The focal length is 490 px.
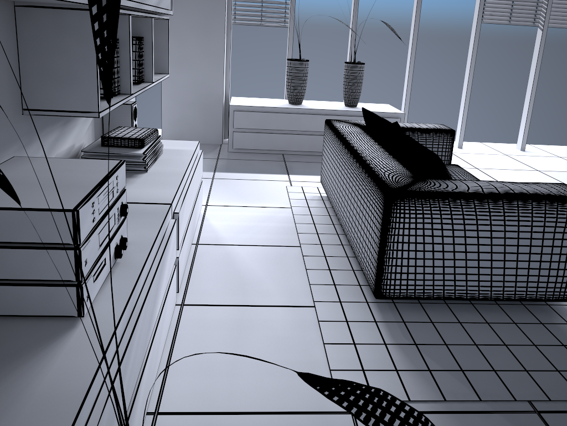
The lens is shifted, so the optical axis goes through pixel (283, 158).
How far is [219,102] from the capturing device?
15.8 ft

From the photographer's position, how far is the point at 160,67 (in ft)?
11.2

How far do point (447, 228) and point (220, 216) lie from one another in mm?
1505

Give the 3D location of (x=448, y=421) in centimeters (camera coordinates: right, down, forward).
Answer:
(51, 81, 151)

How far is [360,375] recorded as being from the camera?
1689 millimetres

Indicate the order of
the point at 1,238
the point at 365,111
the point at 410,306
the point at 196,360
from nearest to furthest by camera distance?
the point at 1,238 → the point at 196,360 → the point at 410,306 → the point at 365,111

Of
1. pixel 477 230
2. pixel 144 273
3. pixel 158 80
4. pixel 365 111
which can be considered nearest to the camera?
pixel 144 273

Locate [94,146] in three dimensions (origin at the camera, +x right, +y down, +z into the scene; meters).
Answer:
(-0.90, -0.06, 2.32)

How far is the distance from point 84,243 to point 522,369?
157 cm

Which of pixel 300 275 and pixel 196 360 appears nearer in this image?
pixel 196 360

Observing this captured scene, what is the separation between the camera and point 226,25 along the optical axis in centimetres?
479

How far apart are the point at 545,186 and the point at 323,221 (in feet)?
4.33

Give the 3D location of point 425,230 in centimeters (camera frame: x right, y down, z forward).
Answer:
(58, 29, 199)

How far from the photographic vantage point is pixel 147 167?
234 centimetres

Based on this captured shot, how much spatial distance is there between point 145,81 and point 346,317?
1764 millimetres

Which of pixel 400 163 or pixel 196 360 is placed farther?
pixel 400 163

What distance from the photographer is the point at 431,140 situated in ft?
11.0

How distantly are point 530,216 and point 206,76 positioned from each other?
3431 mm

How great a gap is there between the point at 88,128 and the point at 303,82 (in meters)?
2.51

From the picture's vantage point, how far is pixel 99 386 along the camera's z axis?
100cm

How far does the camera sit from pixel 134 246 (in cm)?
155

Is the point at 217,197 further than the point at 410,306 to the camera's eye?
Yes

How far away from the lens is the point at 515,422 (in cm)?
152
